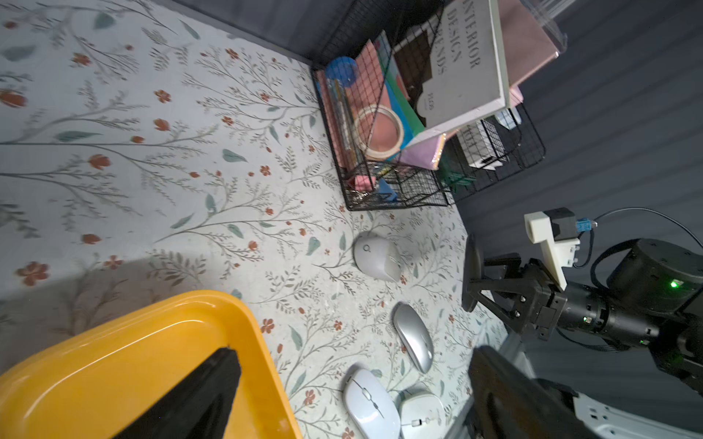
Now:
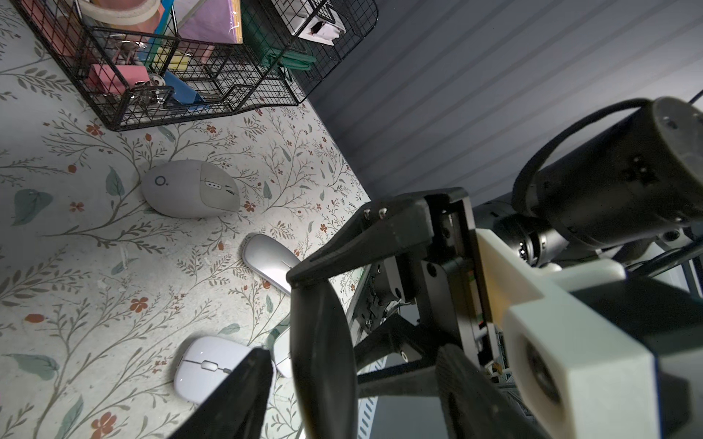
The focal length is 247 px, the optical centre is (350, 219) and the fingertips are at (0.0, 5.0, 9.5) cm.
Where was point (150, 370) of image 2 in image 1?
[333, 375]
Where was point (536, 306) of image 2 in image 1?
out of view
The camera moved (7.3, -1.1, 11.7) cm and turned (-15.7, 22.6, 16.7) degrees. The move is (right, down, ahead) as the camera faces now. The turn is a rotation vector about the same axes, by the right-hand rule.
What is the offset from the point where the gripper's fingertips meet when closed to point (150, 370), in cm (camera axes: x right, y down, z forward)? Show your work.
Same point in image 1: (333, 375)
Lens distortion: small
Without the rotation = (333, 375) rotated by (15.7, -22.6, -16.7) degrees = (273, 312)
Shift in x = 273 - 150 = 123 px
Pixels from centre = 273 - 350 = -77 px
Depth = (focal length × move right - pixels from centre × move ahead) / shift = (247 × 7.3 - (-77) × 11.7) / 123 = (1803.1 - (-900.9)) / 123 = 2704 / 123 = 22.0 cm
Right of the camera ≈ -17.9 cm
Down from the camera ≈ 12.7 cm
From the fingertips = (right, down, depth) - fingertips = (-17.9, 12.7, 22.0) - (0.0, 5.0, 9.5) = (-17.9, 7.7, 12.5) cm
Between the fingers? no
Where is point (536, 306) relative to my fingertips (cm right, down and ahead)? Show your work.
Same point in image 1: out of view, so can't triangulate
Depth by eye ≈ 7.9 cm
Right of the camera ≈ 6.0 cm
Down from the camera ≈ 2.6 cm
From the fingertips = (right, down, depth) - fingertips = (6.0, 2.6, 7.9) - (0.0, 5.0, 9.5) = (6.0, -2.4, -1.6) cm
Between the fingers? no
